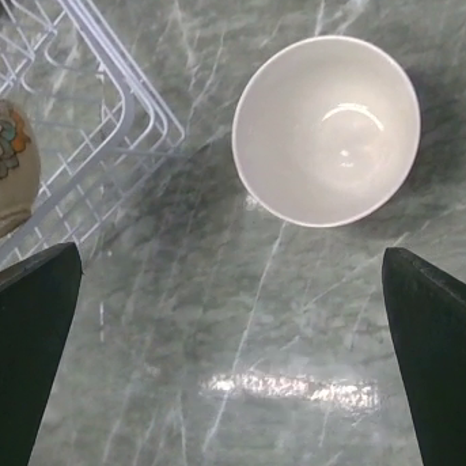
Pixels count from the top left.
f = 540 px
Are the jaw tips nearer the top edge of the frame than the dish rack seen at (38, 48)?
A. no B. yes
A
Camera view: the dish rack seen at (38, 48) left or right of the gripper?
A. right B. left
B
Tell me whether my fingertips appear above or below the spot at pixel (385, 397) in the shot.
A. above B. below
A
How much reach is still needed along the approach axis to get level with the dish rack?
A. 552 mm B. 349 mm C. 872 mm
B
